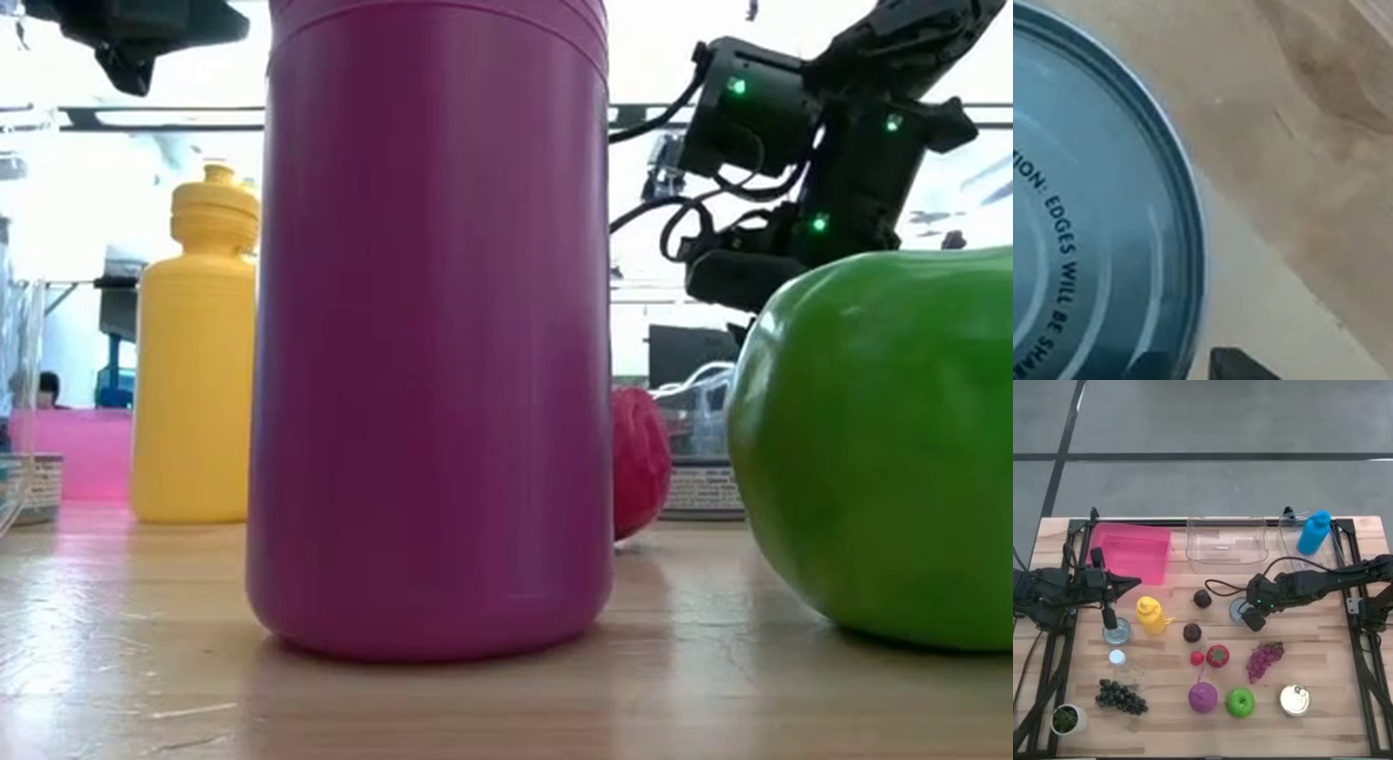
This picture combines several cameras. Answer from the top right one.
For this photo, is the spot at pixel <1096, 245> or the spot at pixel <1218, 158> closer to the camera? Answer in a sentence. Of the spot at pixel <1218, 158> and the spot at pixel <1096, 245>, the one nearer the lens is the spot at pixel <1096, 245>.
The spot at pixel <1019, 355> and the spot at pixel <1222, 254>: which one is nearer to the camera? Answer in a sentence. Of the spot at pixel <1222, 254> and the spot at pixel <1019, 355>, the one nearer the lens is the spot at pixel <1019, 355>.
Say the depth of the spot at pixel <1382, 167>. Report lengths in metres. Tell me briefly. The depth of the spot at pixel <1382, 167> is 0.152 meters.
how far away is the spot at pixel <1258, 179> from the camera in this shot
Report lengths in metres. Answer in a sentence. In camera coordinates, the spot at pixel <1258, 179> has a depth of 0.150 meters.
Estimate the camera's range to the spot at pixel <1222, 118>. Report lengths in metres. Tell me briefly. The spot at pixel <1222, 118> sits 0.151 meters from the camera.
